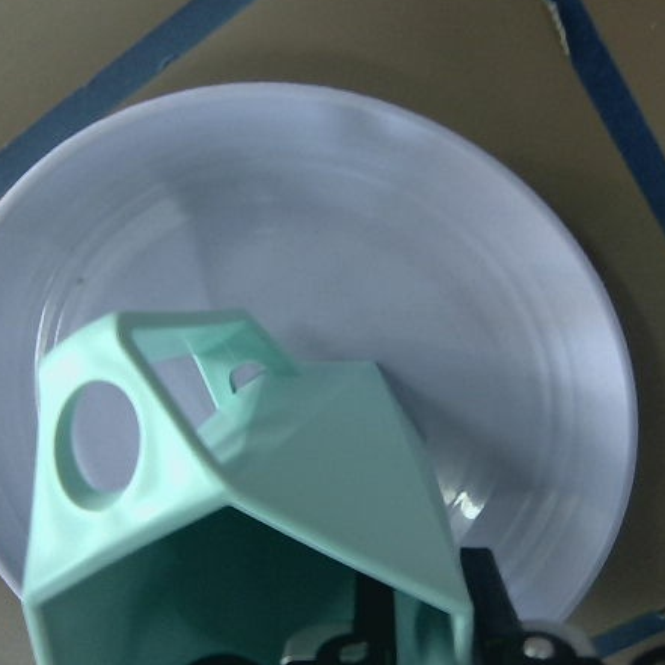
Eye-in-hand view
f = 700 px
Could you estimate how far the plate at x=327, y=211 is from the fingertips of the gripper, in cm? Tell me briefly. 10.5 centimeters, roughly.
